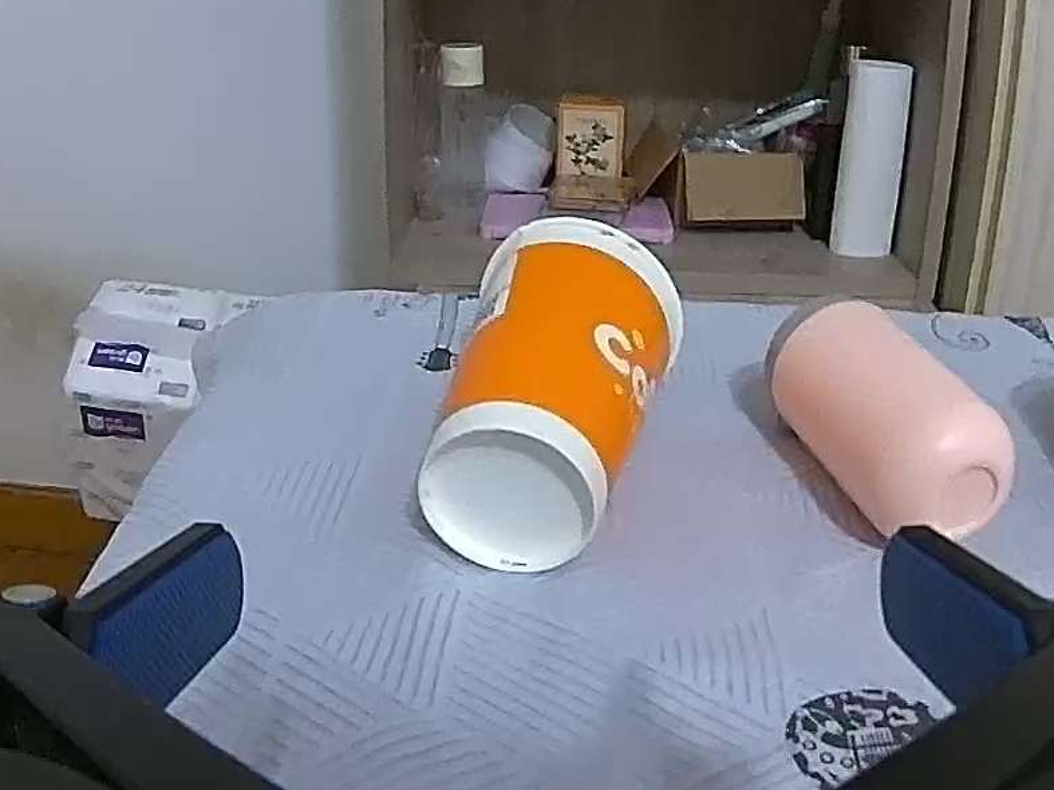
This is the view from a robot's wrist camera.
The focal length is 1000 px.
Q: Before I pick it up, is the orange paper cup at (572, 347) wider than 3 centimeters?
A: Yes
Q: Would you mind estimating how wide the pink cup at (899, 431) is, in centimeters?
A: Probably around 5.8 centimeters.
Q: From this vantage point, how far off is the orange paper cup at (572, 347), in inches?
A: Somewhere near 13.4 inches.
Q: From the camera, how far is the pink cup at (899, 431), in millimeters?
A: 324 millimeters, roughly.
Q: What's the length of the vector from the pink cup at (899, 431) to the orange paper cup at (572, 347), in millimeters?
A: Estimated: 116 millimeters.
